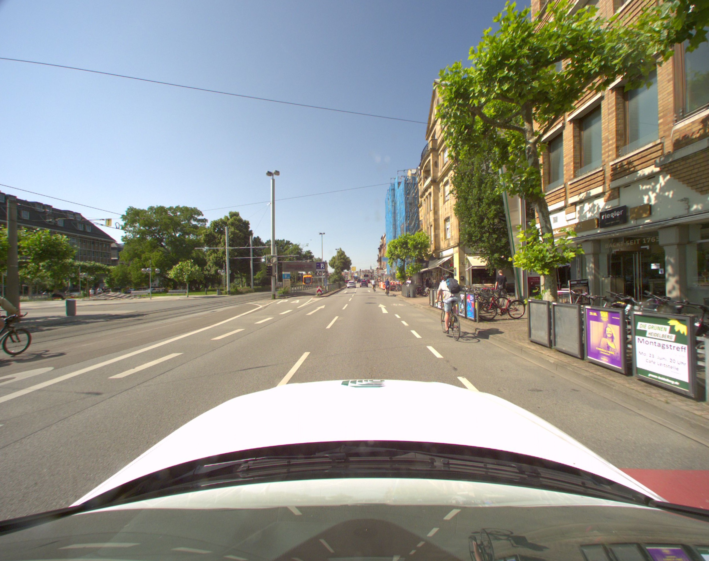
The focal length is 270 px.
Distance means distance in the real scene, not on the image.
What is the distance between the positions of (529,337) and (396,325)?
13.3ft

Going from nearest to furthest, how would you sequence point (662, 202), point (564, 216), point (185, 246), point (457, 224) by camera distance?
1. point (662, 202)
2. point (564, 216)
3. point (457, 224)
4. point (185, 246)

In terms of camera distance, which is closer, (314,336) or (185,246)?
(314,336)

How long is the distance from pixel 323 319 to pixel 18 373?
25.9 ft

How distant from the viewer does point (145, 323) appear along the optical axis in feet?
43.2

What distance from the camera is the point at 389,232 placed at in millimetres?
55662

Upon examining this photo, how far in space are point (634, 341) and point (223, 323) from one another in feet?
41.4

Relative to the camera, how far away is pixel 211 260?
47.4m

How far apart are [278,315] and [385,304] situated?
6877 mm

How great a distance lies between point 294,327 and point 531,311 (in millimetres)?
7110

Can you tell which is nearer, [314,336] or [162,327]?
[314,336]

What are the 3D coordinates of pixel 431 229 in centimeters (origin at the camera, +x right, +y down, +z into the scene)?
(798, -541, 2948)

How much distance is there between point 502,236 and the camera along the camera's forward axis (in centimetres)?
1797

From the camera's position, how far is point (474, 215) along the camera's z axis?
18.7 meters

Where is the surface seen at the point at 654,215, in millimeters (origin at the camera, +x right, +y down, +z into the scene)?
(8412, -1779, 7564)

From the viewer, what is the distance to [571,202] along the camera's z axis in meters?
10.4

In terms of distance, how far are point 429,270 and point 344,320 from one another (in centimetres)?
2354

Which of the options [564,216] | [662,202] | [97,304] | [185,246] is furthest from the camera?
[185,246]

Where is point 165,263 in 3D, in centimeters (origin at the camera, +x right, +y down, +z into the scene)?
(-3918, -319, 5373)

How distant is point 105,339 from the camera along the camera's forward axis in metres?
8.88

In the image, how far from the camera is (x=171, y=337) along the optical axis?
28.5 feet

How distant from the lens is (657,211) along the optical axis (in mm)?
7455

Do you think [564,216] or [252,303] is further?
[252,303]
